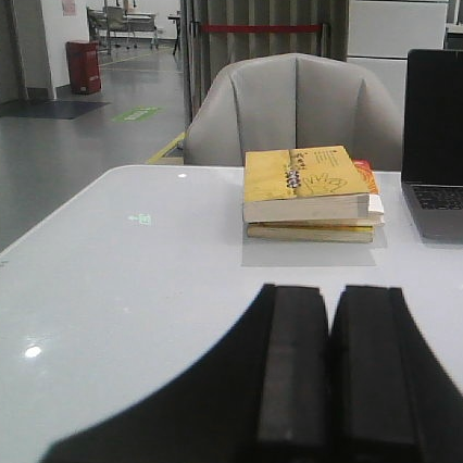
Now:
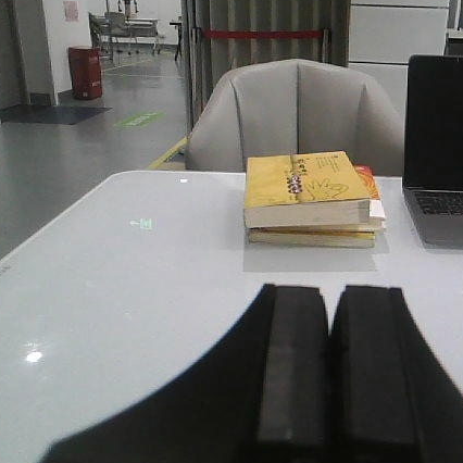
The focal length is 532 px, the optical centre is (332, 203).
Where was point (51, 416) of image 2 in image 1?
[49, 410]
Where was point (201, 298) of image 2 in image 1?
[200, 292]
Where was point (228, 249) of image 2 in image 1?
[227, 244]
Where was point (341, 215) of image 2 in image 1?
[340, 210]
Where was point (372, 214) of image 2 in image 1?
[370, 209]
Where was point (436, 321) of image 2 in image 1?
[434, 315]
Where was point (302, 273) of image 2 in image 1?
[301, 268]
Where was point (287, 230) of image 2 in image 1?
[286, 225]
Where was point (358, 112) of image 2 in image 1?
[356, 106]
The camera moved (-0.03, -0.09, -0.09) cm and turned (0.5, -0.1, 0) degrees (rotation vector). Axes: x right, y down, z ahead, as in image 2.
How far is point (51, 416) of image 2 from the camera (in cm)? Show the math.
Same point in image 1: (49, 410)
Lens distortion: small
Corrected for the turn = (49, 410) rotated by (-0.5, 0.1, 0) degrees = (49, 415)
Shift in x = 49 - 51 = -2 px, too small to triangulate
Depth ≈ 36.7 cm
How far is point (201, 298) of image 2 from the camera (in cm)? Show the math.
Same point in image 1: (200, 292)
Lens distortion: small
Corrected for the turn = (200, 292) rotated by (-0.5, 0.1, 0) degrees = (201, 297)
Shift in y = 297 - 298 = -1 px, too small to triangulate
Depth ≈ 52.1 cm
